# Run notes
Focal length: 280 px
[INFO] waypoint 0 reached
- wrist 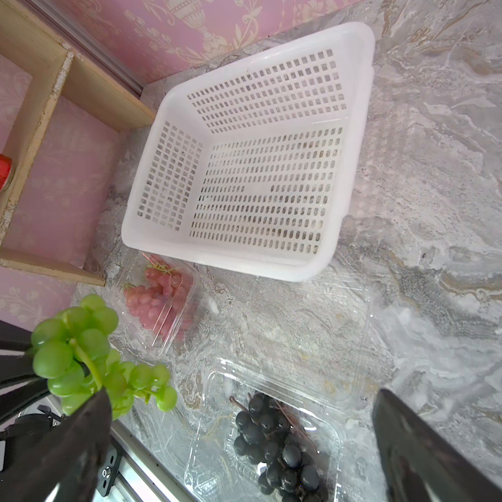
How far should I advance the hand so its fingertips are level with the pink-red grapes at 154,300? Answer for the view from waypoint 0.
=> It's 11.7 inches.
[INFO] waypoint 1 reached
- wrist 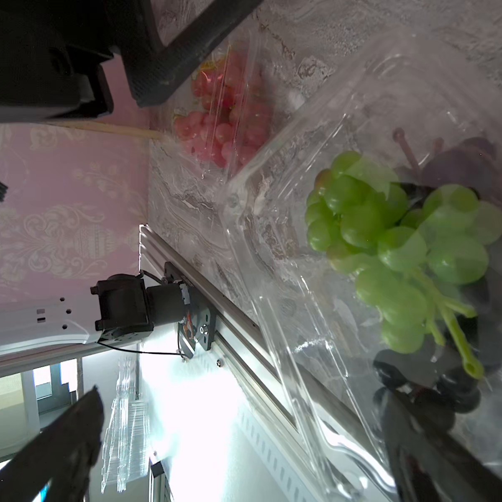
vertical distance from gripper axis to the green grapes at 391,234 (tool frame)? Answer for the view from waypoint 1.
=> Shift 1.5 inches up to line up.
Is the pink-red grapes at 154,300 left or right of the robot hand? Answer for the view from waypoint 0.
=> That's left.
